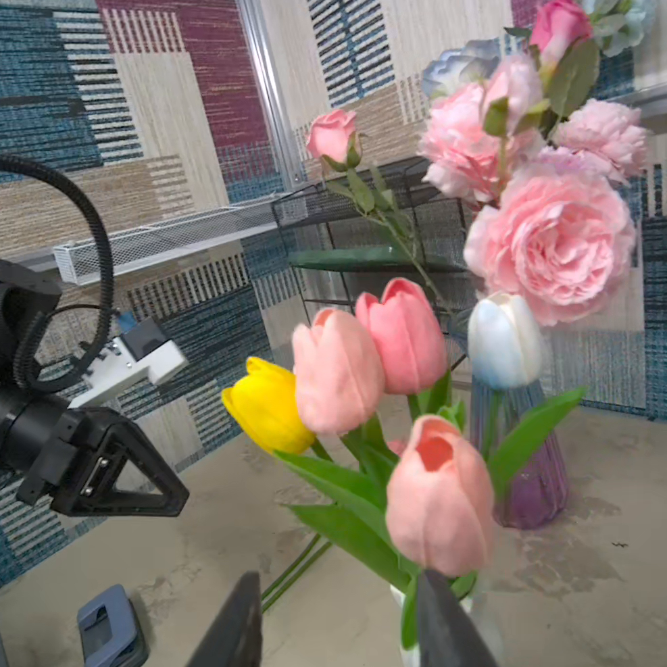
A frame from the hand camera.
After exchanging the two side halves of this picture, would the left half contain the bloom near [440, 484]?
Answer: Yes.
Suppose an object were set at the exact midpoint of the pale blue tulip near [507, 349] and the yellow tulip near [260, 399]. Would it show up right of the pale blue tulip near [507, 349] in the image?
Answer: No.
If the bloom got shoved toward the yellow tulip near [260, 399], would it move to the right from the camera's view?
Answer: No.
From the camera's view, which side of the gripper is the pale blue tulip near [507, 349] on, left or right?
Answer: Right.
